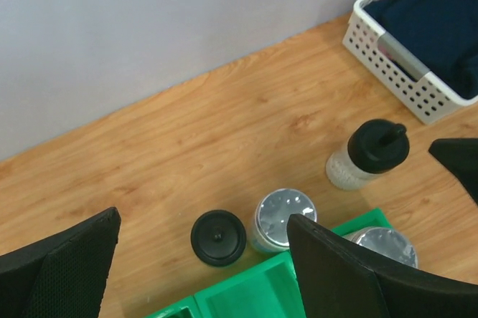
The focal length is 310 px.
Could you tell me how far to the left or right the white perforated basket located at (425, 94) is from the fingers, in metres? Format: JSON Count left as positive. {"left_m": -0.309}
Could you tell me how far to the left or right the black knob lid located at (379, 145) is from the fingers, in metres? Format: JSON Use signs: + is left. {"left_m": -0.200}
From the fingertips, how far forward (along the gripper axis) is the white perforated basket, in metres? Format: JSON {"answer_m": 0.287}
What advance is still needed to bring the fingertips level with the black knob lid located at (379, 145), in metres? Format: JSON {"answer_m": 0.175}
